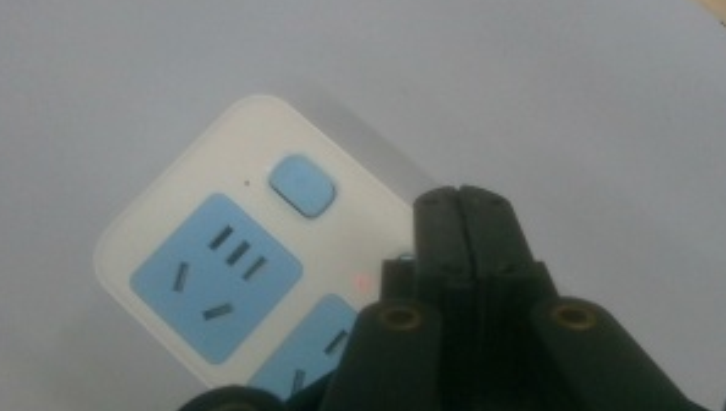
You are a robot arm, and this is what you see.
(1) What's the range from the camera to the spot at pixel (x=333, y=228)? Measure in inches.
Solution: 5.8 inches, roughly.
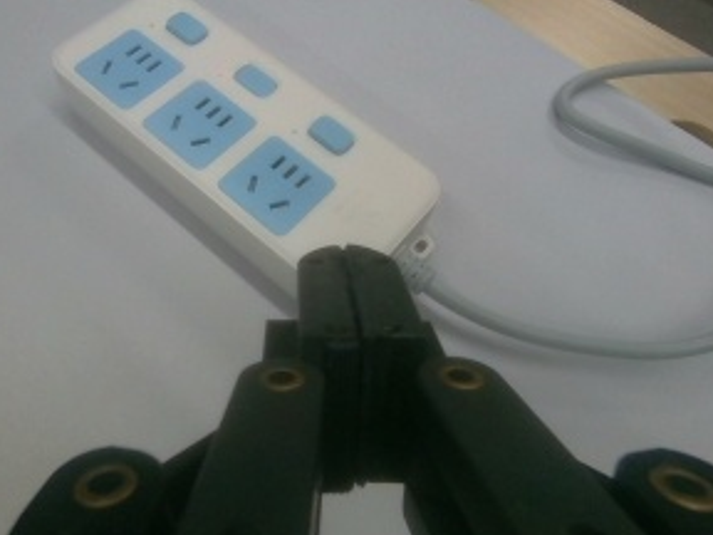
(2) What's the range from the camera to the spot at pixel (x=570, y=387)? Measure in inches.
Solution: 9.0 inches, roughly.
